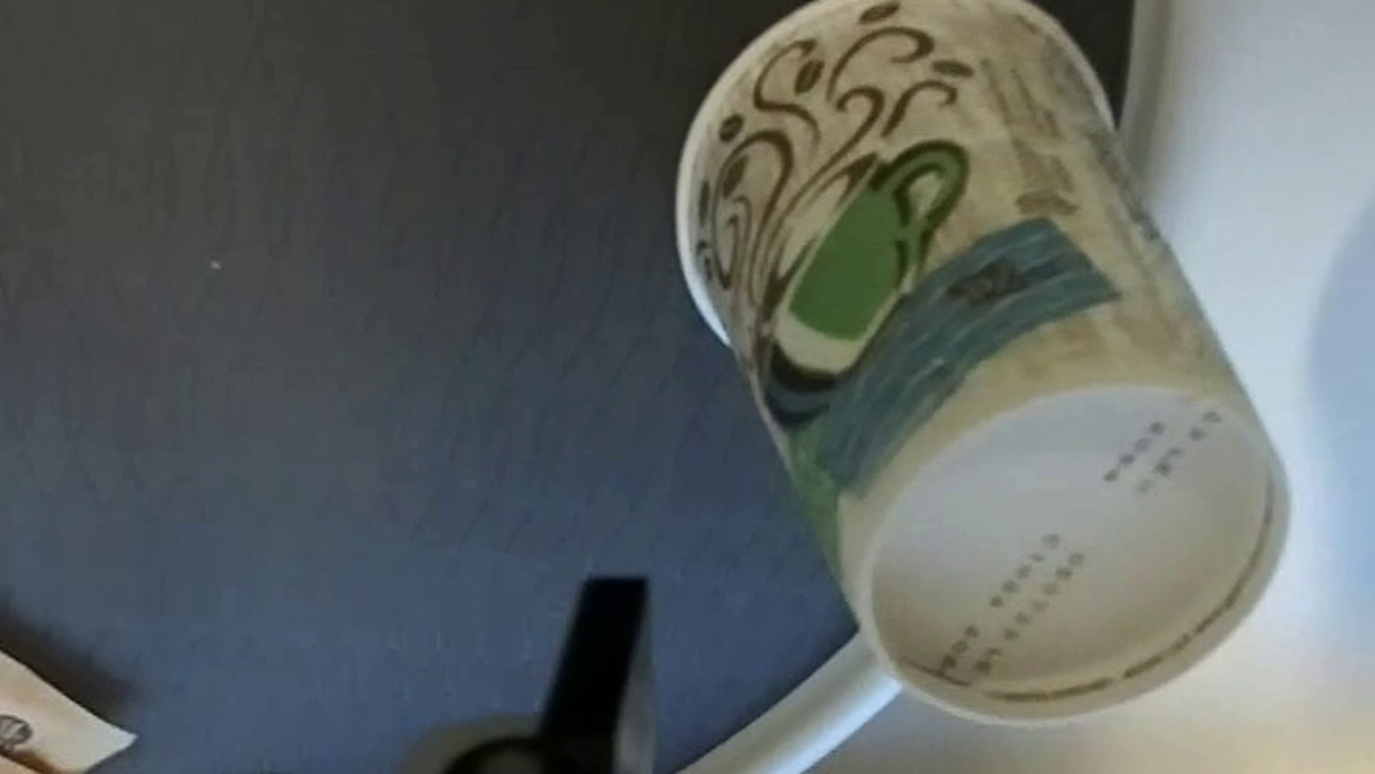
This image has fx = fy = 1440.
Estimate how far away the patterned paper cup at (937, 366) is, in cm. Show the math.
True size ≈ 6.4 cm
Edge pixels: (776, 444), (1170, 256)
Apparent size = sqrt((1170 - 776)^2 + (444 - 256)^2) = 437 px
Distance from the camera = focal length * true size / apparent size = 1440 * 6.4 / 437 = 21.1 cm
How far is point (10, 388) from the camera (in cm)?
27.9
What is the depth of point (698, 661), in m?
0.346
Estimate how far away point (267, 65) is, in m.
0.252
